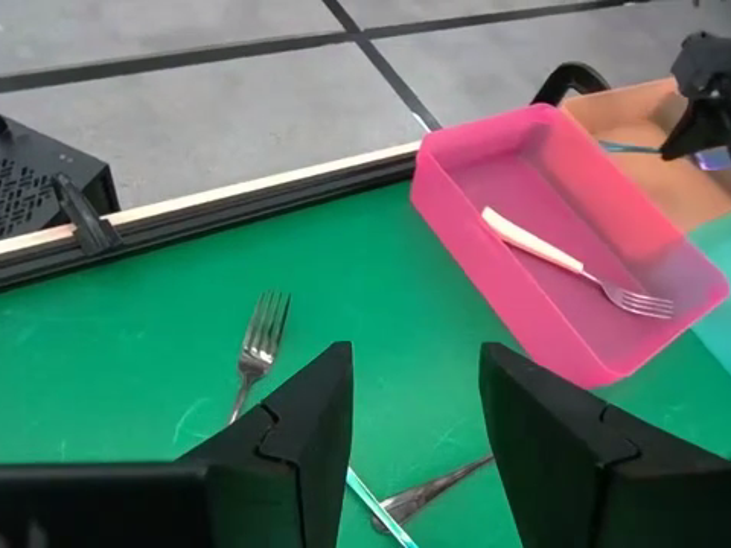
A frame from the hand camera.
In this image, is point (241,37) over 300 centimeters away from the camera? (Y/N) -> N
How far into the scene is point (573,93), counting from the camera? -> roughly 65.1 centimeters
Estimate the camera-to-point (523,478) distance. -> roughly 8.2 centimeters
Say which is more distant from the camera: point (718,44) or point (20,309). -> point (718,44)
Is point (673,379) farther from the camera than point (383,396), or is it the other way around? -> point (673,379)
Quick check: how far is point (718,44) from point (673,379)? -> roughly 31.3 centimeters
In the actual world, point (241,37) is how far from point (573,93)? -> roughly 161.5 centimeters
